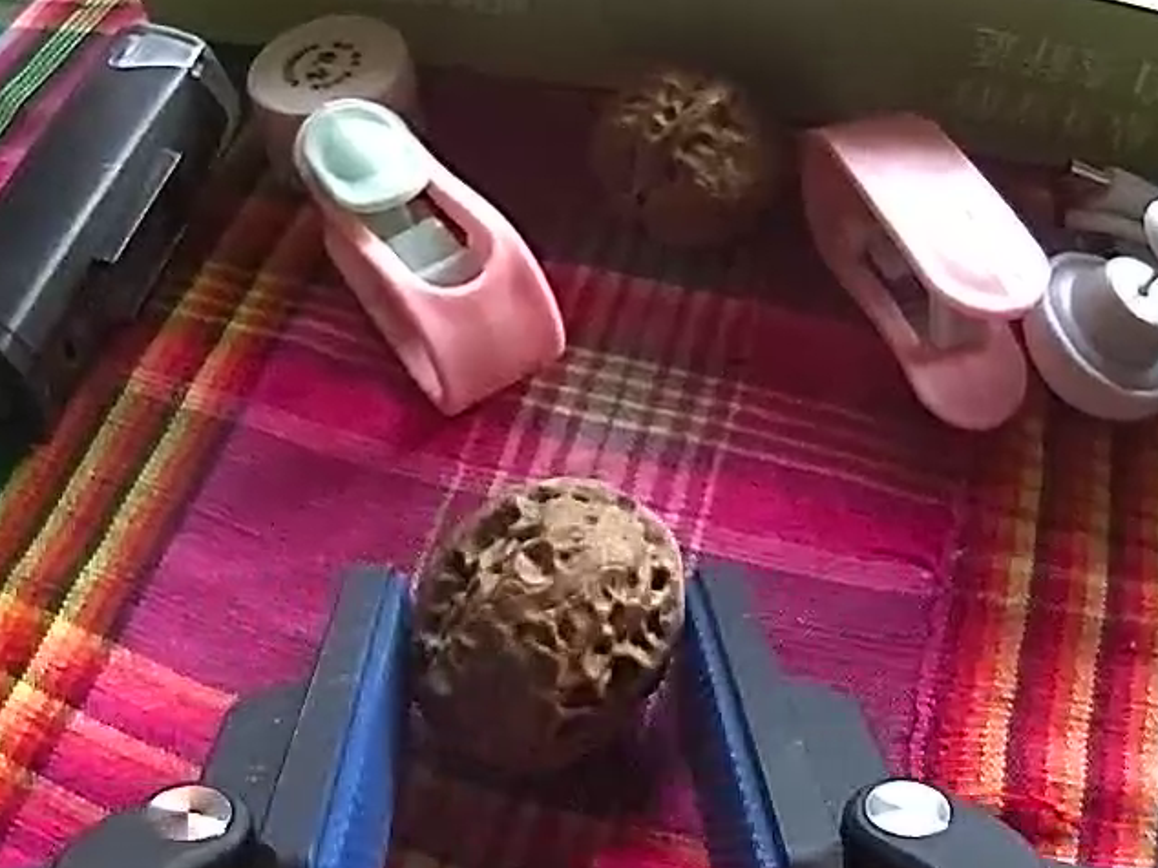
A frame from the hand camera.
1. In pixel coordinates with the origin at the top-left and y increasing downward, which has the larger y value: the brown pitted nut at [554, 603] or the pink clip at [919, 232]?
the brown pitted nut
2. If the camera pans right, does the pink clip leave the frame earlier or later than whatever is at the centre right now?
later
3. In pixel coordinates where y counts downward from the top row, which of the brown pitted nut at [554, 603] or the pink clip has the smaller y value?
the pink clip
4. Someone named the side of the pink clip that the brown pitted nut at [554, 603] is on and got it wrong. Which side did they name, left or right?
right
